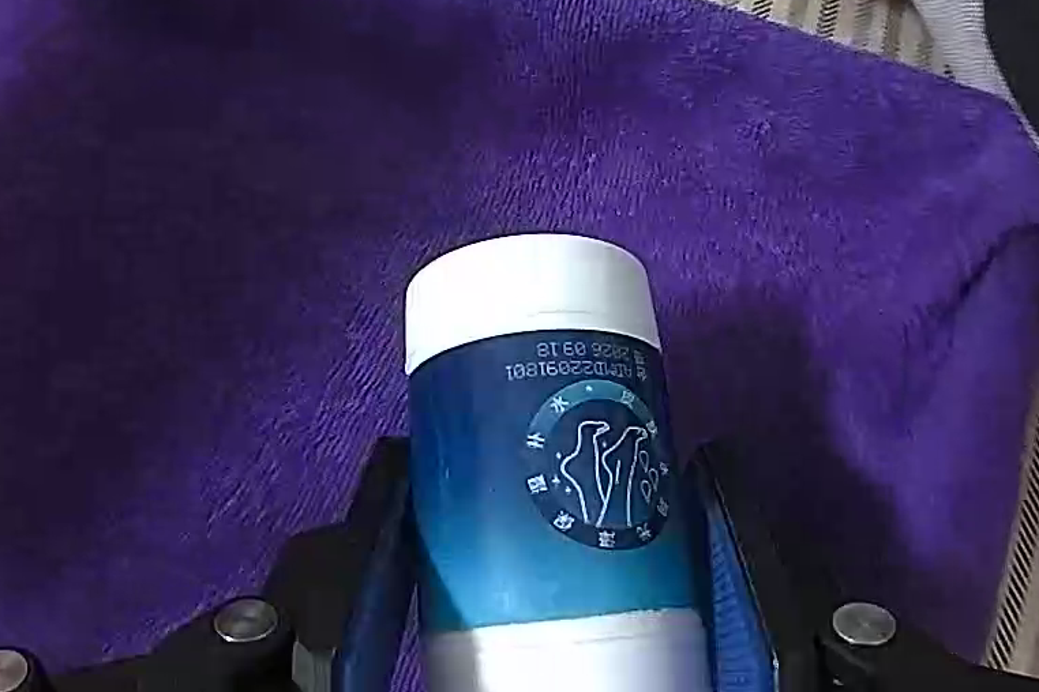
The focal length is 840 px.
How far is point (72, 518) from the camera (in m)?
0.134
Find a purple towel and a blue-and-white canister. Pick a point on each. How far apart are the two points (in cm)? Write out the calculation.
Purple towel: at (42, 395), depth ≈ 14.6 cm
Blue-and-white canister: at (556, 593), depth ≈ 8.6 cm
Offset in the image plane ≈ 10.5 cm
Depth offset = 14.6 − 8.6 = 6.0 cm
Distance = √(offset in the image plane² + depth offset²) = √(10.5² + 6.0²) = 12.1 cm
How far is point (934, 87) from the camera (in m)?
0.126
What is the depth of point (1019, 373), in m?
0.107
